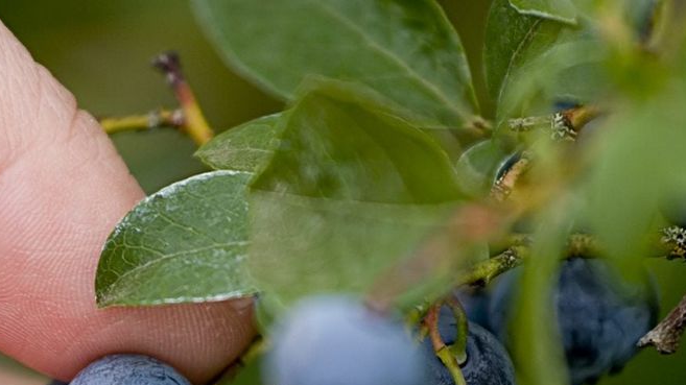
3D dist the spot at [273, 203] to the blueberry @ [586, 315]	2.0 inches
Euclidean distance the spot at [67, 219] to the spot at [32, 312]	0.4 inches
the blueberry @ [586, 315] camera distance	6.9 inches
